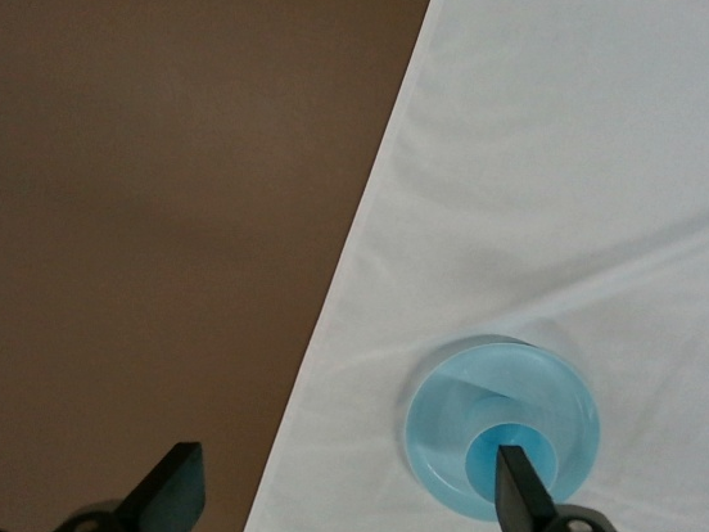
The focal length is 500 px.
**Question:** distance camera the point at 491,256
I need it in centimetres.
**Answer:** Maybe 45.8 centimetres.

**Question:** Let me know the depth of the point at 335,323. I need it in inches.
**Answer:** Approximately 19.1 inches.

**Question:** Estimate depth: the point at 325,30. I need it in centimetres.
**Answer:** Around 45.0 centimetres.

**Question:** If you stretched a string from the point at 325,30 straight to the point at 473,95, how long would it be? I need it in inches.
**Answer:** Best guess: 5.6 inches.

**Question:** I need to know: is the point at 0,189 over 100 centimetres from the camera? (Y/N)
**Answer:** N

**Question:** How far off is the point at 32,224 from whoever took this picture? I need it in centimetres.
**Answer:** It's roughly 50.8 centimetres from the lens.

